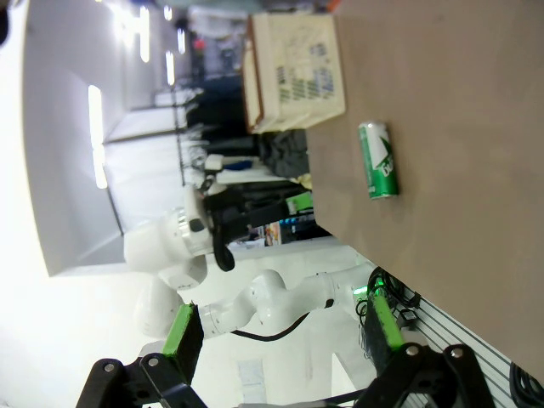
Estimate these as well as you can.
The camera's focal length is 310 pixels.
* **farther from camera (the spot at pixel (302, 145) vs the spot at pixel (515, 33)):** the spot at pixel (302, 145)
* **farther from camera (the spot at pixel (503, 70) vs the spot at pixel (388, 68)):** the spot at pixel (388, 68)
* **farther from camera (the spot at pixel (68, 268) vs the spot at pixel (453, 360)):** the spot at pixel (68, 268)
* **measured depth of the spot at pixel (237, 287):** 160.6 cm
